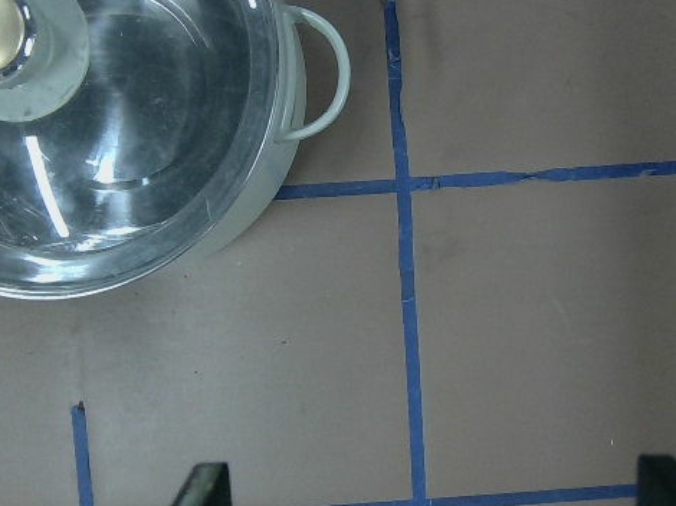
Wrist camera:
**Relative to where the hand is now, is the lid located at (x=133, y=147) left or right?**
Left.

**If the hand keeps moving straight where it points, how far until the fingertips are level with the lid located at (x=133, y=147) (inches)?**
9.6 in.

